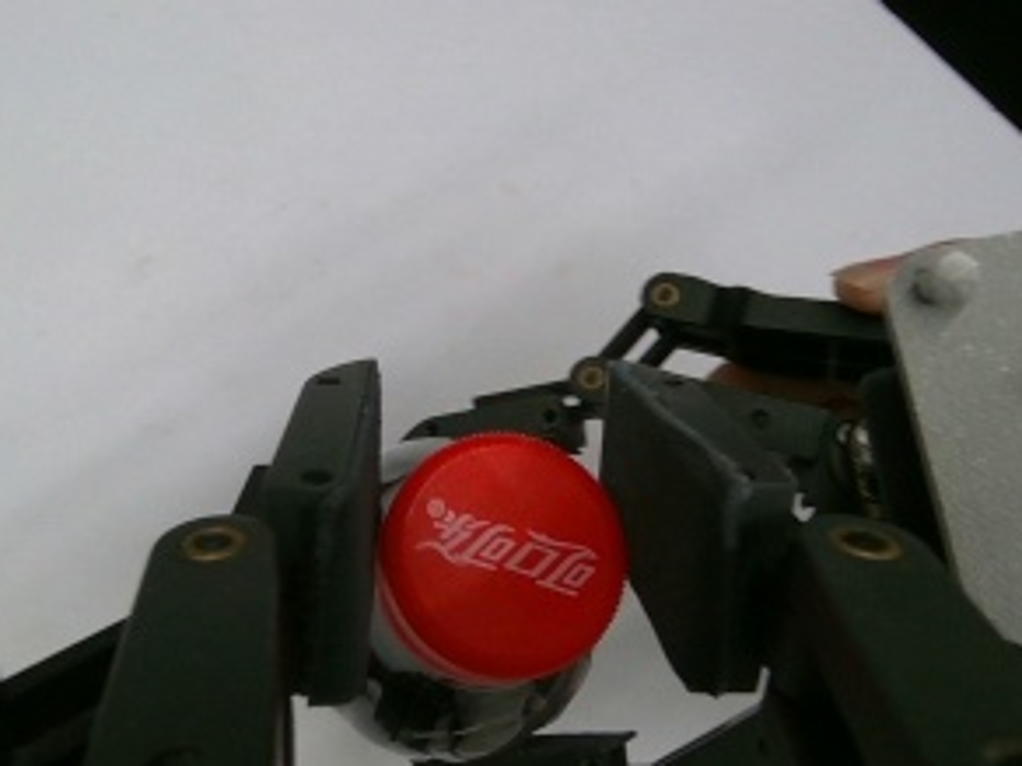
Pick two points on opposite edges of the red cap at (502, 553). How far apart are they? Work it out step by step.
Physical size ≈ 3.1 cm
Edges: (502, 435), (502, 683)
Size in the image = 683 - 435 = 248 px
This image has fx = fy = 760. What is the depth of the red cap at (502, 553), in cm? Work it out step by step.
Depth = focal length * physical size / size in the image = 760 * 3.1 / 248 = 9.5 cm
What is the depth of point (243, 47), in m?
0.324
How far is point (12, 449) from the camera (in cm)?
26.2
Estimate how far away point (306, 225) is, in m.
0.305
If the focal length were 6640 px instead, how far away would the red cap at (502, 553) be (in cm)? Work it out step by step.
Depth = focal length * physical size / size in the image = 6640 * 3.1 / 248 = 83.0 cm
